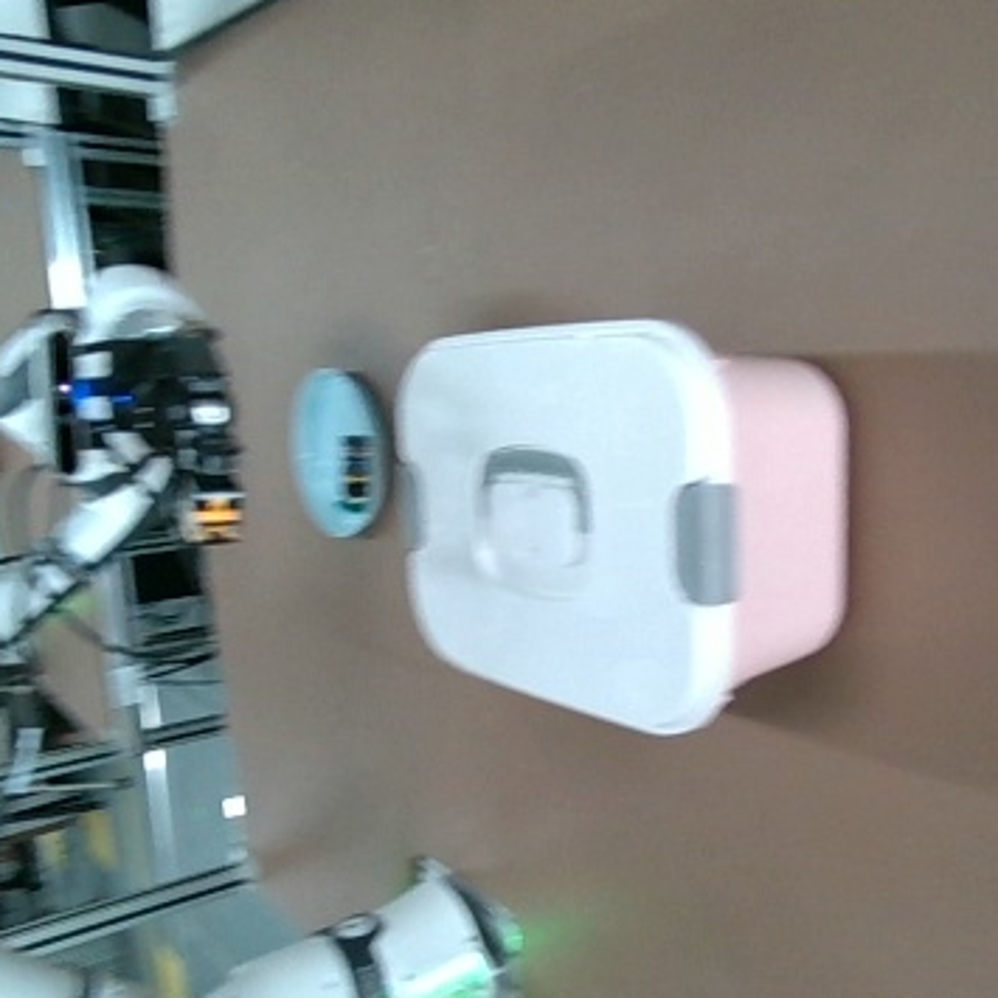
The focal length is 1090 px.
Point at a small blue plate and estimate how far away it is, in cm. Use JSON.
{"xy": [338, 454], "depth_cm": 120.7}
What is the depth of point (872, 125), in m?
0.641
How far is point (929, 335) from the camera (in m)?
0.637
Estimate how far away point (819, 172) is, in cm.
67.7
